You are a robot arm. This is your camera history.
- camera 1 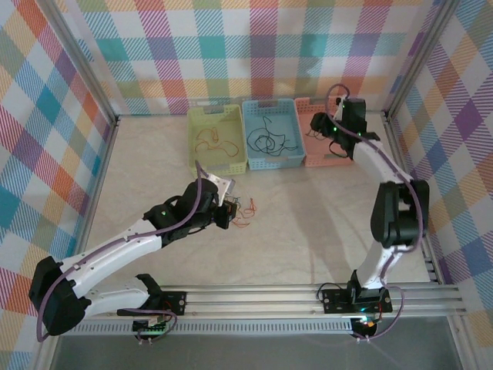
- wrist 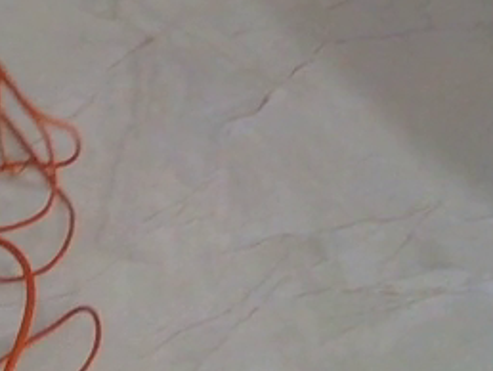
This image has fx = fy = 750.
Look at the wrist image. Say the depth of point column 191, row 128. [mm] 296 millimetres
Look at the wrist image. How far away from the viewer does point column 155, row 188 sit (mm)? 282 millimetres
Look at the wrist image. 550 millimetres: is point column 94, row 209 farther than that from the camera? No
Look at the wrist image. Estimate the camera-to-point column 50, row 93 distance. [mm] 276 millimetres
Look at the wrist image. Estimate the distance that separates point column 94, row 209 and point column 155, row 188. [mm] 25 millimetres
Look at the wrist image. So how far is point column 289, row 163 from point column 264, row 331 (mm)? 69 millimetres
